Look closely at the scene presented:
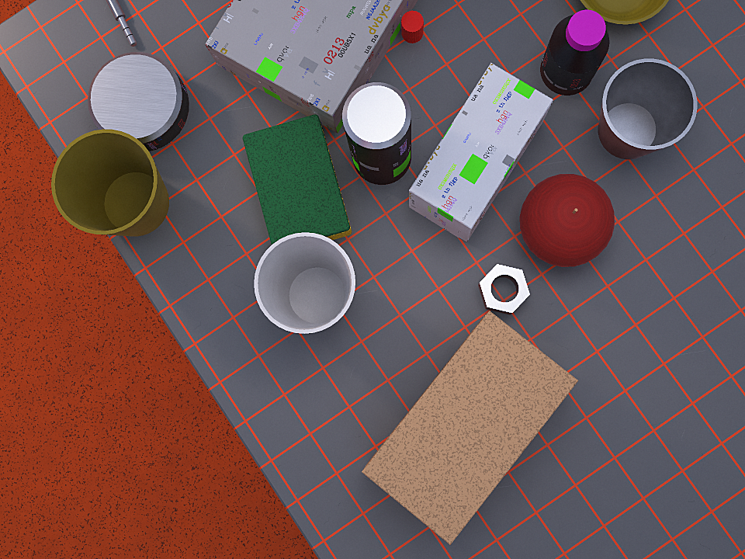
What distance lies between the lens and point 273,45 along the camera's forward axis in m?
0.812

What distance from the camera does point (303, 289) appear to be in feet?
2.748

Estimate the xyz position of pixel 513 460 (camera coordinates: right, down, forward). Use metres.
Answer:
(0.109, 0.140, 0.731)

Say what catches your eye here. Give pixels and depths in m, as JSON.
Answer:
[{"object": "bottle", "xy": [574, 53], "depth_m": 0.772}, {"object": "sponge", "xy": [296, 180], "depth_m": 0.822}]

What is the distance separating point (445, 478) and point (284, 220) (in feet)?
0.854

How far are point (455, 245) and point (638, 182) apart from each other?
17.2 centimetres

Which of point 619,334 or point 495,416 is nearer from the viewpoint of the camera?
point 495,416

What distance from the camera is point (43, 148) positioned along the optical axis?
4.949 ft

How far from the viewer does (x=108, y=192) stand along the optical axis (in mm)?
856

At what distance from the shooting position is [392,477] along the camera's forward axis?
73.4cm

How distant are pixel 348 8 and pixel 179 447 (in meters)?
0.844

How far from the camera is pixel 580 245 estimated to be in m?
0.771

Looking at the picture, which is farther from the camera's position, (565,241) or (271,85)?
(271,85)

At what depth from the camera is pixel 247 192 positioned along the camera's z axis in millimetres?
854

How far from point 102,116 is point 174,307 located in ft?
0.589

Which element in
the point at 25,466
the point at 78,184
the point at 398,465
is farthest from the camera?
the point at 25,466

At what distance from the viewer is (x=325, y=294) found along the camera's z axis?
0.836m

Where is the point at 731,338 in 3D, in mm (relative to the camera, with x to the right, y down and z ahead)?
(313, 52, 820)
